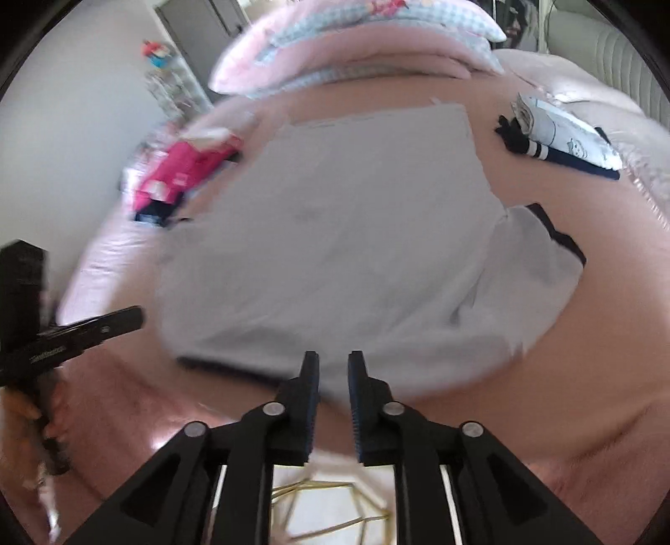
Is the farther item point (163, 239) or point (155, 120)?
point (155, 120)

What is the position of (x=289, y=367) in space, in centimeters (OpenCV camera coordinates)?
(-3.7, 6.2, 20.2)

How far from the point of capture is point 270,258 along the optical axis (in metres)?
0.27

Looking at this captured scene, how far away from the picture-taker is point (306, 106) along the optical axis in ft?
1.76

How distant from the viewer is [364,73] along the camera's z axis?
591mm

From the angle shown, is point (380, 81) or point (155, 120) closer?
point (380, 81)

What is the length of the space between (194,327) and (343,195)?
0.753 feet

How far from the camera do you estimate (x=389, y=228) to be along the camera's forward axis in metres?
0.24

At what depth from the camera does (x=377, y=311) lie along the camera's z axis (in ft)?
0.67

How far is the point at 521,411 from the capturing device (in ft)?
0.43

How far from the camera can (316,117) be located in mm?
464

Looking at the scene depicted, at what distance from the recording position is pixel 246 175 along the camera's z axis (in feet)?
1.32

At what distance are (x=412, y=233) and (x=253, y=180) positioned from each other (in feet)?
0.93

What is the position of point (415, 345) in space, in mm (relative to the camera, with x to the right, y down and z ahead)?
(59, 40, 180)

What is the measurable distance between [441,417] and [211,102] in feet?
10.89

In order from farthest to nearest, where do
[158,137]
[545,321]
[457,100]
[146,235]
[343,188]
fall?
[158,137]
[146,235]
[457,100]
[343,188]
[545,321]

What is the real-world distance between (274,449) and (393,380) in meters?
0.12

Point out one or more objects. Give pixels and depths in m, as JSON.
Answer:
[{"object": "white T-shirt", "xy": [356, 234], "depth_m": 0.251}]
